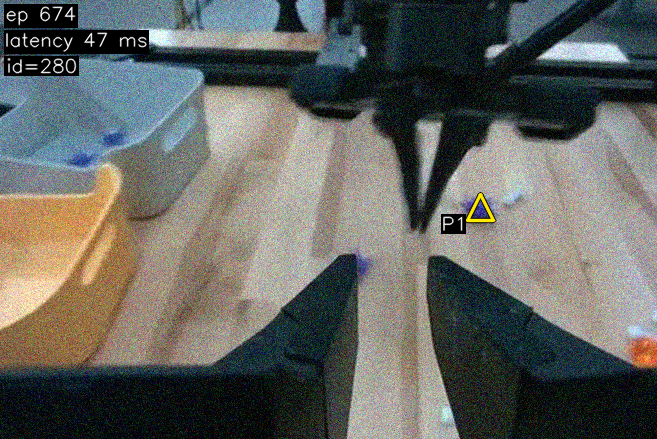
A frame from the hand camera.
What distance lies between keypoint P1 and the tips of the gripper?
around 30.3 centimetres

